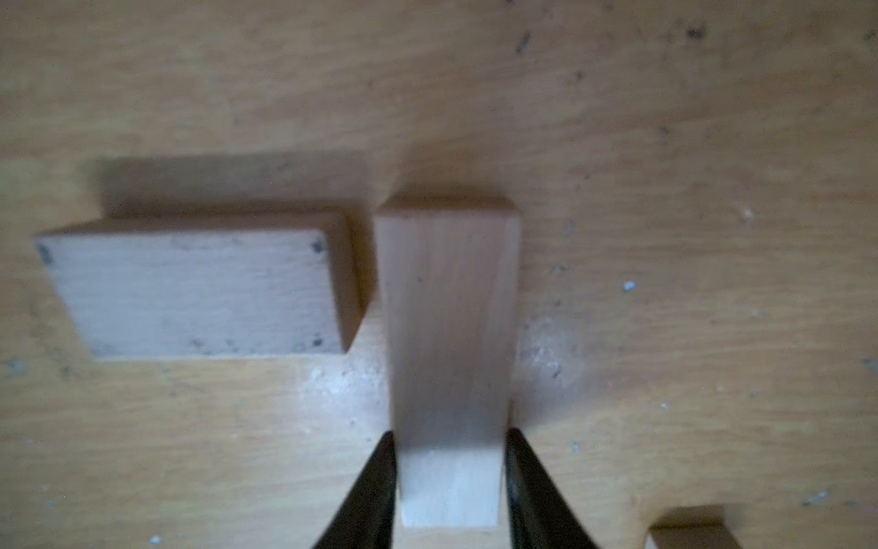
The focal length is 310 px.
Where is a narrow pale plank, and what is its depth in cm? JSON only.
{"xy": [184, 287], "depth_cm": 6.5}
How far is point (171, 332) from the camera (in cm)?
6.8
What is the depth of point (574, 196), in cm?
7.2
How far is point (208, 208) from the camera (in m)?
0.071
